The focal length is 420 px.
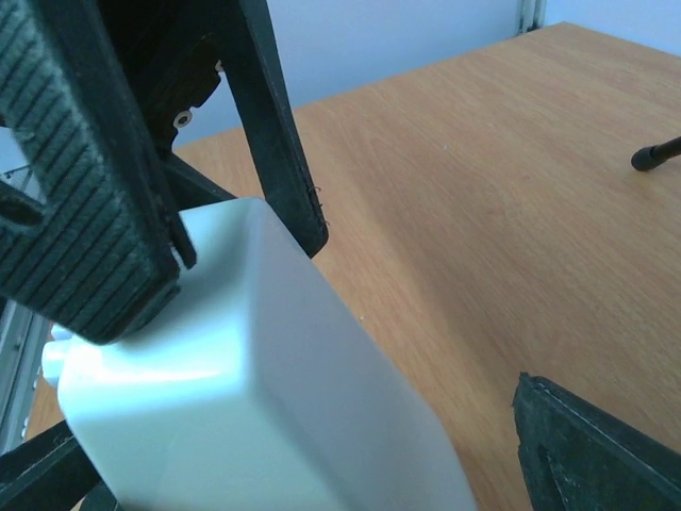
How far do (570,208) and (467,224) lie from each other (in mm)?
82

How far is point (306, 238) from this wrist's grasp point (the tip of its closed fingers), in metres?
0.04

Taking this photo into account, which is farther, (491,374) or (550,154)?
(550,154)

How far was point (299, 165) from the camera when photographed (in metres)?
0.10

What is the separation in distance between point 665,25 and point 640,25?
0.03 meters

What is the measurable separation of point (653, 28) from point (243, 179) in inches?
20.17

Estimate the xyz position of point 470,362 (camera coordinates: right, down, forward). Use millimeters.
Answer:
(81, 67, 254)

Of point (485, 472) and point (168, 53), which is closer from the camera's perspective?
point (168, 53)

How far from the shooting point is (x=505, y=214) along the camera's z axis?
1.115 ft

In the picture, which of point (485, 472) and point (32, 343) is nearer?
point (485, 472)

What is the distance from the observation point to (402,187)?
39.1 cm

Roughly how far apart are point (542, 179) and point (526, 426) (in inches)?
12.73

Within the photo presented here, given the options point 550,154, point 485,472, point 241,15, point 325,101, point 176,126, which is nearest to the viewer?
point 241,15

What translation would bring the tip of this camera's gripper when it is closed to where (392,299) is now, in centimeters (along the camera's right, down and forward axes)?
(3.8, 0.0, 20.5)

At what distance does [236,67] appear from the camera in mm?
98

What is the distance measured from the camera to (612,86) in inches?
17.78

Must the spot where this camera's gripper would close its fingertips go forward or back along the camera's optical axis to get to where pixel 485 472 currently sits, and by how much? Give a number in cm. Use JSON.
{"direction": "forward", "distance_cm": 11.5}

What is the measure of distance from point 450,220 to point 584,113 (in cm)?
21.2

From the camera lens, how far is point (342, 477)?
0.07 meters

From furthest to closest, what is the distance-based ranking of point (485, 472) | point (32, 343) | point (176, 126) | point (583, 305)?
point (32, 343)
point (583, 305)
point (485, 472)
point (176, 126)

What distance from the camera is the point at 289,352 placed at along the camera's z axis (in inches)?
2.59

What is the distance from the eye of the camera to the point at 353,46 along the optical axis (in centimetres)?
59.5

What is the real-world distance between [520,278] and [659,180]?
0.16 metres

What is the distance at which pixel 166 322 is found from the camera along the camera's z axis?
55mm

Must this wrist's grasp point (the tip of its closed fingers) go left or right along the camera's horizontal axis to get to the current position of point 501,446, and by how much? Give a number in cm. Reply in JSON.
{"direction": "right", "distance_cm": 8.5}

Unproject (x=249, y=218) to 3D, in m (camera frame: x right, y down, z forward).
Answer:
(-0.015, -0.006, 0.071)

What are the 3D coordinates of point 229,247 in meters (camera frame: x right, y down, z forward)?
(-0.017, -0.001, 0.065)
